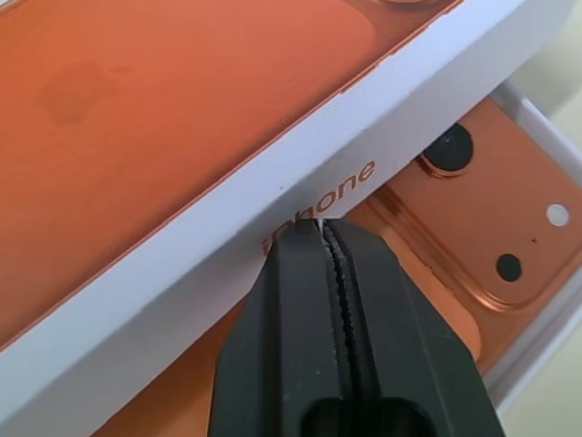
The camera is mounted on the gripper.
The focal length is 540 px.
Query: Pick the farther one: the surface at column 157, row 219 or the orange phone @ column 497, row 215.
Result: The orange phone @ column 497, row 215
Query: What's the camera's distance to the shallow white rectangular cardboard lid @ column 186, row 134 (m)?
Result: 0.095m
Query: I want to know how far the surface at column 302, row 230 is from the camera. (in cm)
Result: 8.8cm
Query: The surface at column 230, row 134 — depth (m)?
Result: 0.094m
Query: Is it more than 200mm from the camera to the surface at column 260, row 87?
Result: Nope
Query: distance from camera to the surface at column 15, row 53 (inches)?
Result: 4.2in
